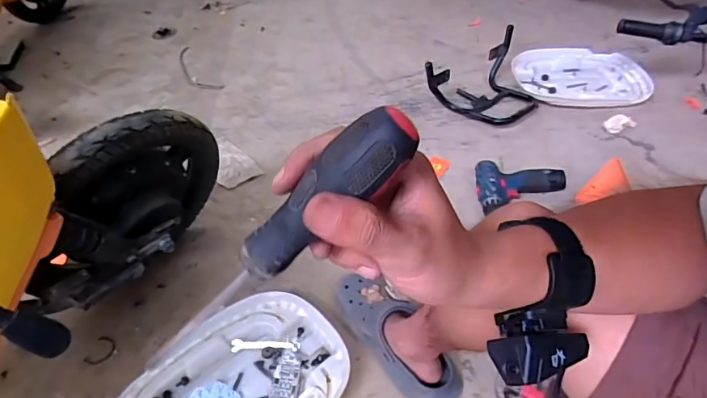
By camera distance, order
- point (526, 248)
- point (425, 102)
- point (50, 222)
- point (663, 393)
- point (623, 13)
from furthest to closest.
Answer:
point (623, 13)
point (425, 102)
point (50, 222)
point (663, 393)
point (526, 248)

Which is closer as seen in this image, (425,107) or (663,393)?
(663,393)

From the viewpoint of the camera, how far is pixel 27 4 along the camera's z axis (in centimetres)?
157.9

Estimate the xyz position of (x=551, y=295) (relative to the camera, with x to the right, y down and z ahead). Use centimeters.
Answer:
(12.3, 6.0, 28.8)

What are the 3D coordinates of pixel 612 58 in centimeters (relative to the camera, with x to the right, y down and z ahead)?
(80.4, -43.6, 142.4)

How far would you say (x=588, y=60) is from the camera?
1.431 m

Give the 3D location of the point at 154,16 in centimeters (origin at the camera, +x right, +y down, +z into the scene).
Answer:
(-73.8, -67.7, 168.0)

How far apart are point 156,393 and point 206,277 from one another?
0.781ft

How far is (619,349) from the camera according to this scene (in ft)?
1.137

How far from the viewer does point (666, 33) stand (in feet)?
3.752

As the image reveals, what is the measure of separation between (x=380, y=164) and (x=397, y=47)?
1.498 metres

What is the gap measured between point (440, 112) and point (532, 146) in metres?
0.265

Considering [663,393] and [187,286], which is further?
[187,286]

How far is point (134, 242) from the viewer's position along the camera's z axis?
705mm

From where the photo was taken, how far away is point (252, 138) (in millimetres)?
1196

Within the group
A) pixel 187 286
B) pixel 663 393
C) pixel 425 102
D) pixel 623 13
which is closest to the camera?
pixel 663 393

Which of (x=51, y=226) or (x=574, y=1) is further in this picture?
(x=574, y=1)

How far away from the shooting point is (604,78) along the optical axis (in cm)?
136.0

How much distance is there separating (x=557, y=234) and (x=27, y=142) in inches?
17.92

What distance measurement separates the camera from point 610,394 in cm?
35.5

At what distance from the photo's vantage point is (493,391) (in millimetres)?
717

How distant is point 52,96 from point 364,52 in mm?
969

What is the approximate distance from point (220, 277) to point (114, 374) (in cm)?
23.8
